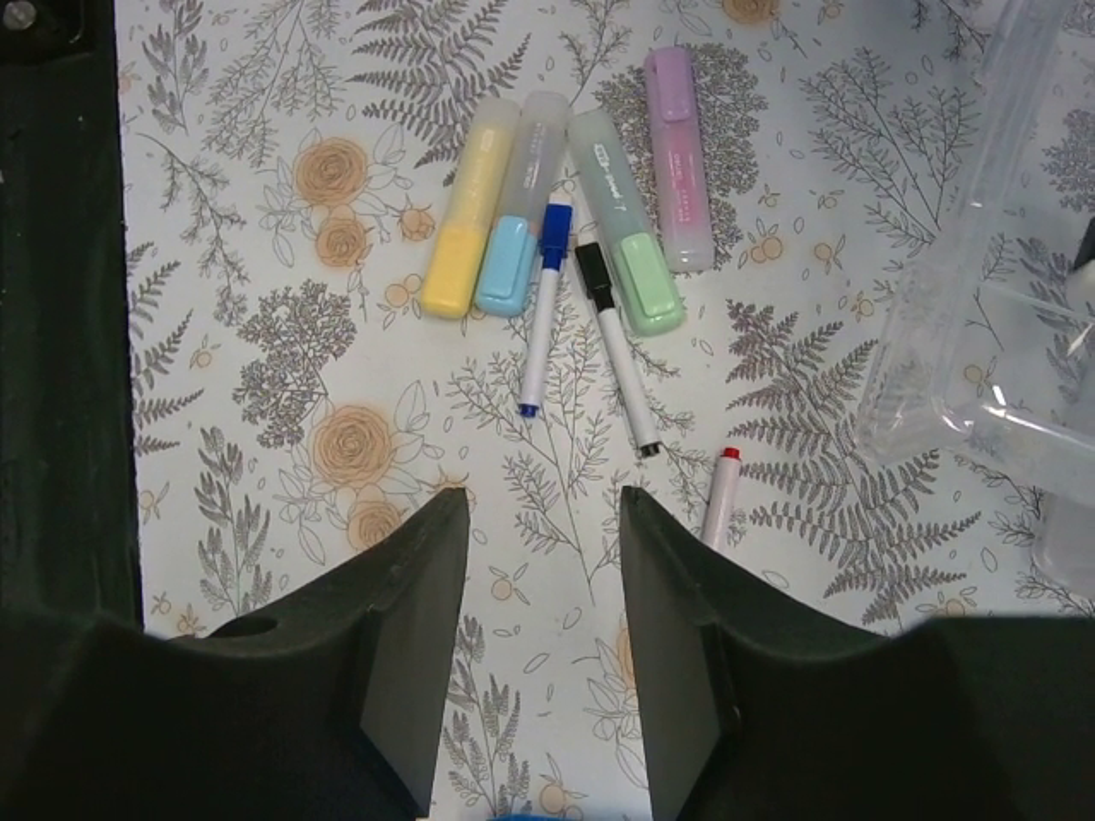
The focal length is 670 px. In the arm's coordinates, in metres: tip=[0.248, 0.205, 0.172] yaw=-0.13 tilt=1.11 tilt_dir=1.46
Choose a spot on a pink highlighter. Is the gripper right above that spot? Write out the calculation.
Pink highlighter: at (671, 93)
Spot straight below the gripper: (565, 544)
Error right in the picture ≈ 0.054 m
Error up in the picture ≈ 0.216 m
Picture right, in the arm's axes = (cos(yaw), sin(yaw)) = (cos(-0.13), sin(-0.13)) = (0.992, -0.130)
Picture up, in the arm's axes = (-sin(yaw), cos(yaw)) = (0.130, 0.992)
Move = error right × picture right + error up × picture up = 0.054 × (0.992, -0.130) + 0.216 × (0.130, 0.992) = (0.082, 0.207) m
Goal = tip + move = (0.248, 0.205) + (0.082, 0.207) = (0.330, 0.412) m
Length of the move = √(0.082² + 0.207²) = 0.223 m
Lined up (within 0.02 m)? 0.223 ≥ 0.02, so no
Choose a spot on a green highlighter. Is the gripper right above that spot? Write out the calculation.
Green highlighter: at (647, 289)
Spot straight below the gripper: (565, 544)
Error right in the picture ≈ 0.040 m
Error up in the picture ≈ 0.113 m
Picture right, in the arm's axes = (cos(yaw), sin(yaw)) = (cos(-0.13), sin(-0.13)) = (0.992, -0.130)
Picture up, in the arm's axes = (-sin(yaw), cos(yaw)) = (0.130, 0.992)
Move = error right × picture right + error up × picture up = 0.040 × (0.992, -0.130) + 0.113 × (0.130, 0.992) = (0.054, 0.107) m
Goal = tip + move = (0.248, 0.205) + (0.054, 0.107) = (0.302, 0.312) m
Length of the move = √(0.054² + 0.107²) = 0.120 m
Lined up (within 0.02 m)? 0.120 ≥ 0.02, so no
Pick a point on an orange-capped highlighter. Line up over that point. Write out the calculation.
Orange-capped highlighter: at (485, 158)
Spot straight below the gripper: (565, 544)
Error right in the picture ≈ -0.037 m
Error up in the picture ≈ 0.186 m
Picture right, in the arm's axes = (cos(yaw), sin(yaw)) = (cos(-0.13), sin(-0.13)) = (0.992, -0.130)
Picture up, in the arm's axes = (-sin(yaw), cos(yaw)) = (0.130, 0.992)
Move = error right × picture right + error up × picture up = -0.037 × (0.992, -0.130) + 0.186 × (0.130, 0.992) = (-0.013, 0.189) m
Goal = tip + move = (0.248, 0.205) + (-0.013, 0.189) = (0.235, 0.394) m
Length of the move = √((-0.013)² + 0.189²) = 0.189 m
Lined up before the move (within 0.02 m)? 0.189 ≥ 0.02, so no
